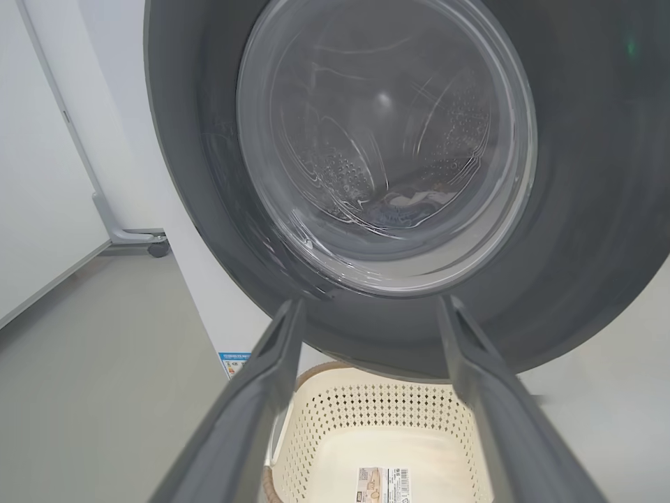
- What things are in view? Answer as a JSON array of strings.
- ["round glass window with dark grey surround", "cream perforated basket", "label with a barcode", "two grey gripper fingers", "white panel on a wheeled stand", "grey floor"]
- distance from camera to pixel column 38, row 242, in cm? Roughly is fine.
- 95 cm
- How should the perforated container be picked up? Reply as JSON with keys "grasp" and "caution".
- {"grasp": "pinch the rim with one finger inside and one outside", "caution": "keep it level and avoid squeezing the thin wall too hard"}
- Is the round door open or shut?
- It looks shut
